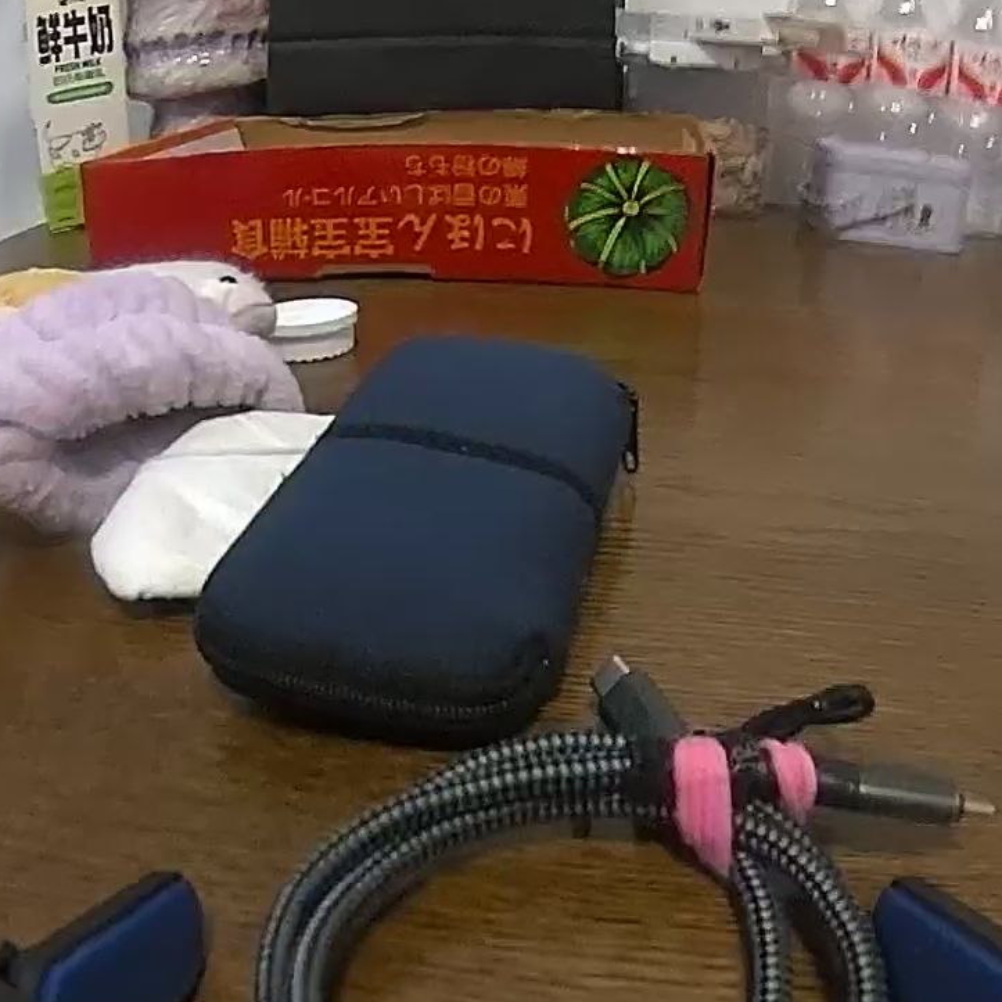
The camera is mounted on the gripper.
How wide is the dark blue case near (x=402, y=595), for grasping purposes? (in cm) Approximately 7.0 centimeters
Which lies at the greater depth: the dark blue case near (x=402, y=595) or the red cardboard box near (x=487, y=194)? The red cardboard box
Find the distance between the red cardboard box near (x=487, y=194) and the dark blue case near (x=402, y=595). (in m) Approximately 0.339 meters
